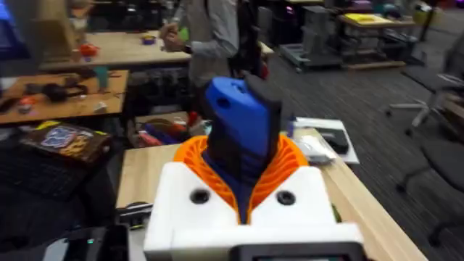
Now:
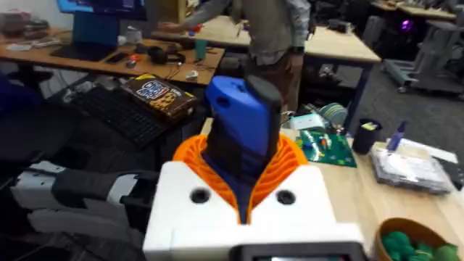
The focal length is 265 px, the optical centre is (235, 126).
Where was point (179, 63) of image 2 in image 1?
[82, 96]
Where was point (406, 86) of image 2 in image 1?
[301, 66]
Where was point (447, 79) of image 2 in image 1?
[330, 53]
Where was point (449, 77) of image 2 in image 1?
[331, 52]
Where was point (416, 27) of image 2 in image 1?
[296, 13]
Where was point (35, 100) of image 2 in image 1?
out of view
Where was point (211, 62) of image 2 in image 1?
[117, 87]
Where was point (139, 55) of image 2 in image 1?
[33, 97]
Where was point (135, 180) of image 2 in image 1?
[65, 245]
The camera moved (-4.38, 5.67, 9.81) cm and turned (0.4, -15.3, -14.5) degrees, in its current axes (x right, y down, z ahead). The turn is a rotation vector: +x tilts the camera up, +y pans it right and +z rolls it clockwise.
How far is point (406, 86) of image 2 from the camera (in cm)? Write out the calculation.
Match in image 1: (301, 66)
Lens distortion: small
Without the rotation = (301, 66) rotated by (-0.4, 15.3, 14.5) degrees = (398, 91)
Shift in x = 398 - 406 = -8 px, too small to triangulate
Depth ≈ 353.1 cm
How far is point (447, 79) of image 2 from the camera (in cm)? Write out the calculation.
Match in image 1: (330, 53)
Lens distortion: small
Without the rotation = (330, 53) rotated by (-0.4, 15.3, 14.5) degrees = (438, 84)
Shift in x = 438 - 447 = -9 px, too small to triangulate
Depth ≈ 356.6 cm
